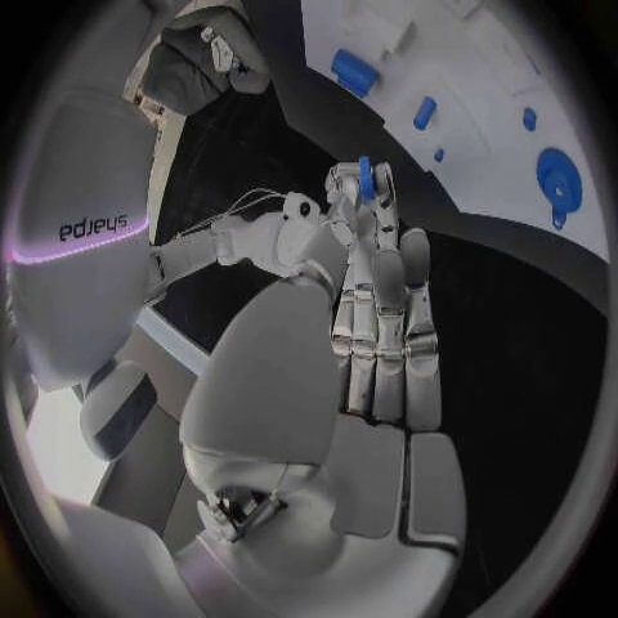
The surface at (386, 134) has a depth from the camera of 27 cm.
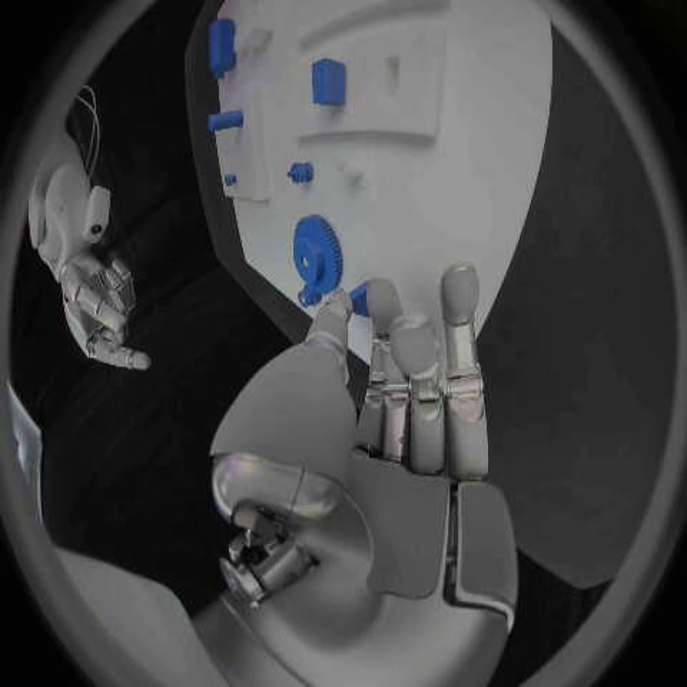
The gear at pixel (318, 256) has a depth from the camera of 15 cm.
